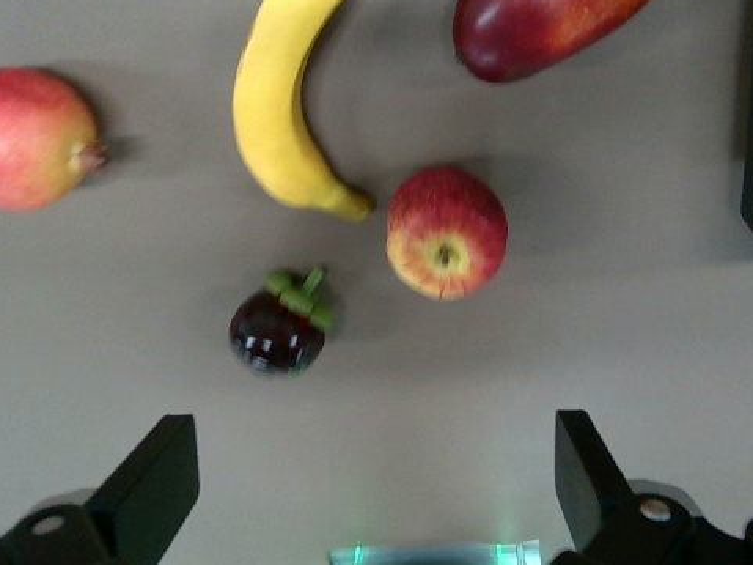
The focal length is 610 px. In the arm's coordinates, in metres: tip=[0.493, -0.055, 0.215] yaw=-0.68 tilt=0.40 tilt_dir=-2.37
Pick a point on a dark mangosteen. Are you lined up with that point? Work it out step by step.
Dark mangosteen: at (277, 326)
Going straight down, the gripper lands at: (417, 124)
Offset right in the picture ≈ -0.089 m
Offset up in the picture ≈ -0.118 m
Picture right, in the arm's axes = (cos(yaw), sin(yaw)) = (cos(-0.68), sin(-0.68)) = (0.778, -0.629)
Picture up, in the arm's axes = (-sin(yaw), cos(yaw)) = (0.629, 0.778)
Move = offset right * picture right + offset up * picture up = -0.089 * (0.778, -0.629) + (-0.118) * (0.629, 0.778) = (-0.143, -0.036) m
Goal = tip + move = (0.493, -0.055) + (-0.143, -0.036) = (0.350, -0.091) m
Length of the move = sqrt((-0.143)^2 + (-0.036)^2) = 0.147 m
Lined up (within 0.02 m)? 0.147 >= 0.02, so no
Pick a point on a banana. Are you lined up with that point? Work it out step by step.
Banana: at (290, 48)
Going straight down, the gripper lands at: (417, 124)
Offset right in the picture ≈ -0.062 m
Offset up in the picture ≈ 0.056 m
Picture right, in the arm's axes = (cos(yaw), sin(yaw)) = (cos(-0.68), sin(-0.68)) = (0.778, -0.629)
Picture up, in the arm's axes = (-sin(yaw), cos(yaw)) = (0.629, 0.778)
Move = offset right * picture right + offset up * picture up = -0.062 * (0.778, -0.629) + 0.056 * (0.629, 0.778) = (-0.013, 0.083) m
Goal = tip + move = (0.493, -0.055) + (-0.013, 0.083) = (0.480, 0.028) m
Length of the move = sqrt((-0.013)^2 + 0.083^2) = 0.084 m
Lined up (within 0.02 m)? 0.084 >= 0.02, so no
